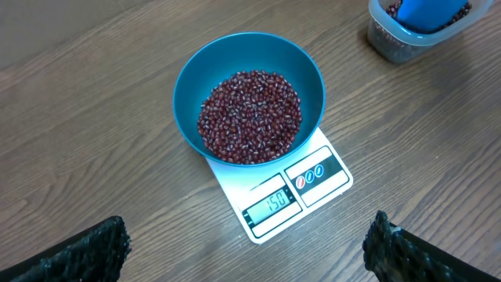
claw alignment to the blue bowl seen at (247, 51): Left by 0.2 in, up by 1.3 in
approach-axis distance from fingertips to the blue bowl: 10.8 in
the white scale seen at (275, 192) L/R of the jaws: Right
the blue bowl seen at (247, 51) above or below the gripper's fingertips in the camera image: Above
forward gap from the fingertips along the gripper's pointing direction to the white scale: 7.5 in
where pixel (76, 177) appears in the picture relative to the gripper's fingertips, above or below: Above
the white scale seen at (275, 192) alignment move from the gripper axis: Right by 1.2 in, down by 5.0 in
